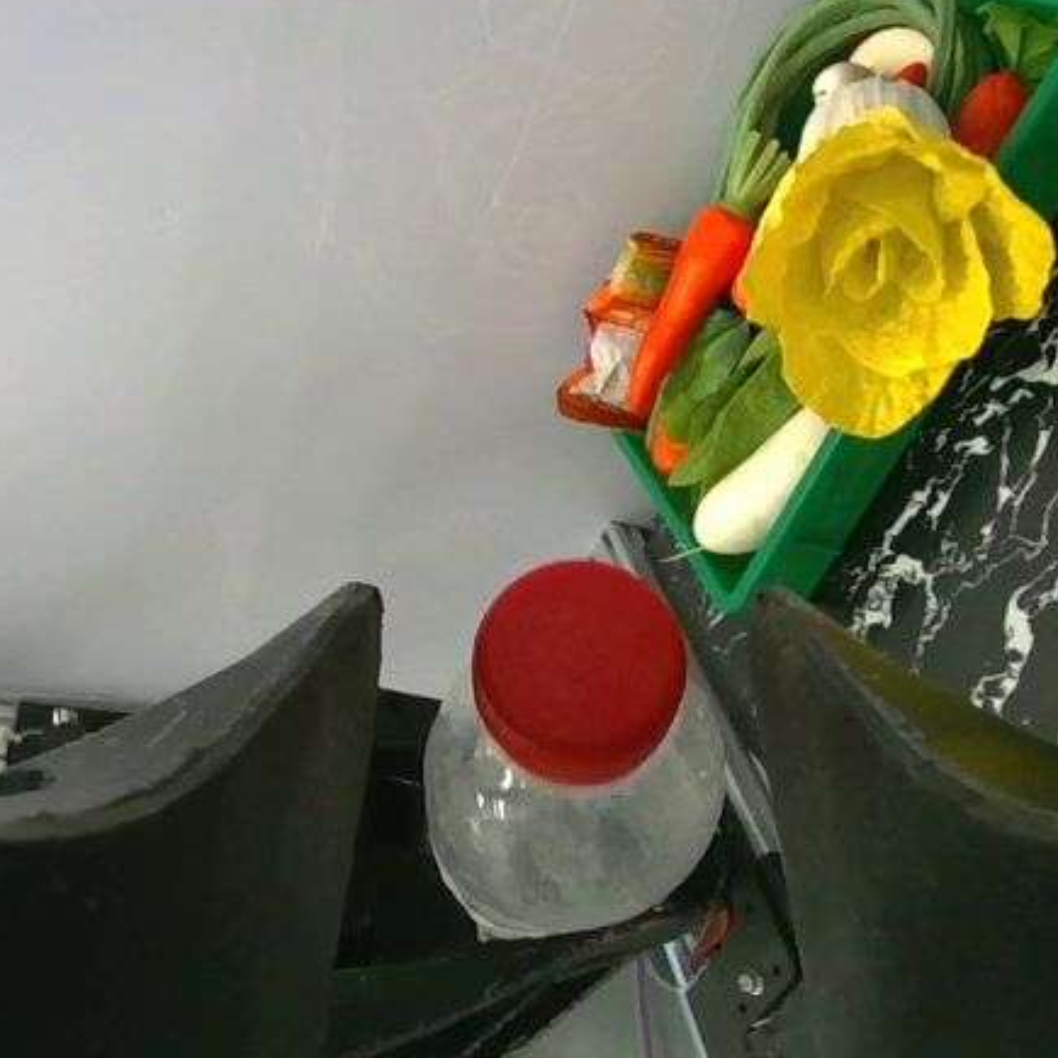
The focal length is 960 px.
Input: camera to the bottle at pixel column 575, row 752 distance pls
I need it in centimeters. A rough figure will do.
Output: roughly 13cm
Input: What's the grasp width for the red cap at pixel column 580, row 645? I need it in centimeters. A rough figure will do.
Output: roughly 3cm
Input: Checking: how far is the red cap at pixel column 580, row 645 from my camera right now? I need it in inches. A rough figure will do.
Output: roughly 5in
